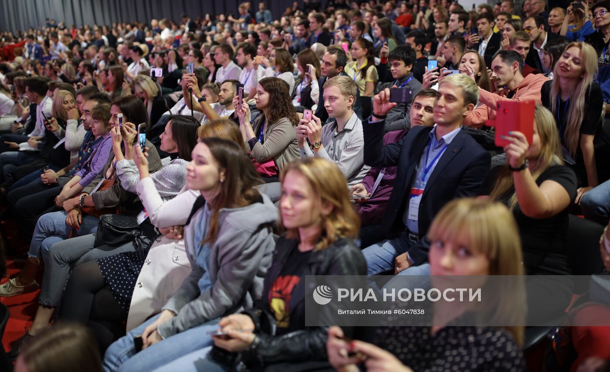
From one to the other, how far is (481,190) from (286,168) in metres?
0.93

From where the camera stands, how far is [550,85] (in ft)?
10.4

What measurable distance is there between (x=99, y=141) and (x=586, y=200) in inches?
123

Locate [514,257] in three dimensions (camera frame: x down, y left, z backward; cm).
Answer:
(18, -52, -130)

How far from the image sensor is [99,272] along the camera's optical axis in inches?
93.9

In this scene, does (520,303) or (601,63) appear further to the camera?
(601,63)

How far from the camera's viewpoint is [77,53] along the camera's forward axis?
460 inches

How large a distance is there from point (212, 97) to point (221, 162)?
3.00 metres

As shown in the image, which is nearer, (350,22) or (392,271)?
(392,271)

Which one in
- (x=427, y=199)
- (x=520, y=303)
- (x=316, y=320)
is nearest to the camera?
(x=520, y=303)

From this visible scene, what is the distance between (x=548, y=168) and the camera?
1.93 metres

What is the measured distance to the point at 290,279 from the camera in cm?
167

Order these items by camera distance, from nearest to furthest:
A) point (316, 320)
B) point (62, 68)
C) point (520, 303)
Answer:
point (520, 303) → point (316, 320) → point (62, 68)

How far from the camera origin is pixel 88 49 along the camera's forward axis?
35.0ft

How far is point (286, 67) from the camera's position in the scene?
5762 mm

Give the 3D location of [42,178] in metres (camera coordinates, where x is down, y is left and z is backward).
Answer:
(-0.06, 2.06, -4.07)

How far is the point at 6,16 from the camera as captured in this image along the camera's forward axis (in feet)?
71.2

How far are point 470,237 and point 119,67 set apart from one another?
536cm

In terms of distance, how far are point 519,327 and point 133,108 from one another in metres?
2.97

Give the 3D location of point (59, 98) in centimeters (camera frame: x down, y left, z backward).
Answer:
(-75, 212, -450)

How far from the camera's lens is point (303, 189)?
1.63 m

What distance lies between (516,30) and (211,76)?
12.5ft

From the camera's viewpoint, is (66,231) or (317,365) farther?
(66,231)
